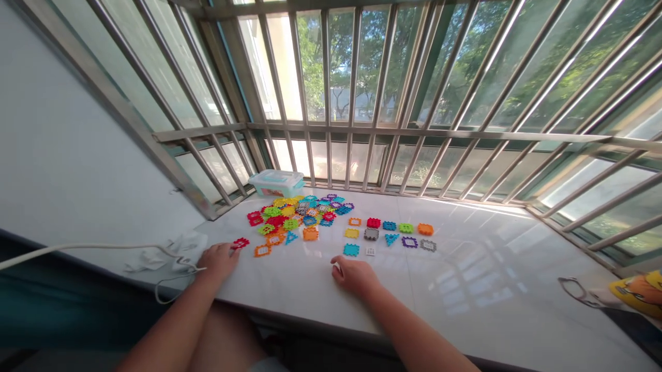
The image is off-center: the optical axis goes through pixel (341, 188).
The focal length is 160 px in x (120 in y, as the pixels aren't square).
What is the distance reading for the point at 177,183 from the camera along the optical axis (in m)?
0.54

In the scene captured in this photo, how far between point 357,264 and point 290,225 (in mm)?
337

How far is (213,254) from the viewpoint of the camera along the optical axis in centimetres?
47.0

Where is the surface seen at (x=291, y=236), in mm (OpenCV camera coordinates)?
(-186, 239, 601)

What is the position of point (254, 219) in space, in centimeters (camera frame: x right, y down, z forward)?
(-36.9, 17.3, 68.3)

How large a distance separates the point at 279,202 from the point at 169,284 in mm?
461

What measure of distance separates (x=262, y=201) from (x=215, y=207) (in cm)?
19.5

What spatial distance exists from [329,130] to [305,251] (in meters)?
0.64

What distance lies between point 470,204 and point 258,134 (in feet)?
4.04

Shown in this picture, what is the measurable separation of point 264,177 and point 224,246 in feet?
1.50

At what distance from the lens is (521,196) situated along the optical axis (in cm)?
84.9

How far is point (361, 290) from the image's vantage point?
40.0 centimetres

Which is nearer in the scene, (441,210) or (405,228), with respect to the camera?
(405,228)

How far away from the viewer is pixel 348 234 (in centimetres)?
61.1

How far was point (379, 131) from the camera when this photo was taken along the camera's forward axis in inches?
26.13

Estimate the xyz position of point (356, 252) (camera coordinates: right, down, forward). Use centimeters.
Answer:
(5.0, 28.3, 54.1)

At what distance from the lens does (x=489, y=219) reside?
2.928ft

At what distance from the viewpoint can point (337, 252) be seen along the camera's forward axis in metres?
0.53

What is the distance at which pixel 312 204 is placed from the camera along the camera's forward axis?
768 millimetres
